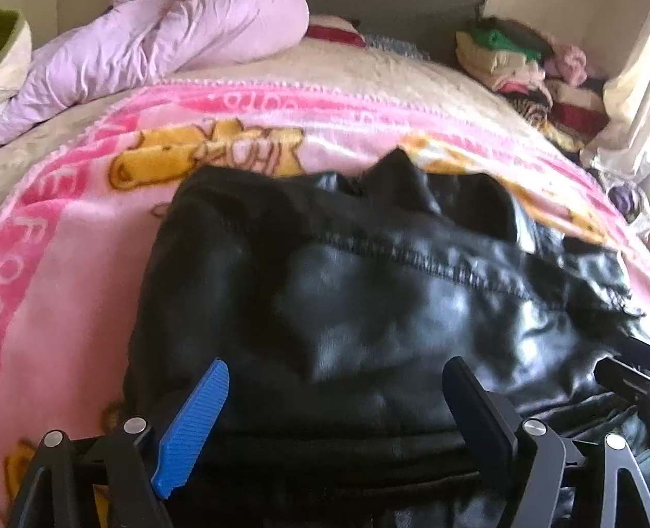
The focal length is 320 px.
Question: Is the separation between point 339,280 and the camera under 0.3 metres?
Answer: yes

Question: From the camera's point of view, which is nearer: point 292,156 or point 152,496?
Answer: point 152,496

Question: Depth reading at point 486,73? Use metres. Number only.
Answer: 1.225

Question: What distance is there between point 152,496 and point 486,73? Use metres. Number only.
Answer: 1.758

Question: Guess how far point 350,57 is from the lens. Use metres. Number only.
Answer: 0.954

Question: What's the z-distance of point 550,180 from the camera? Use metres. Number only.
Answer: 0.484

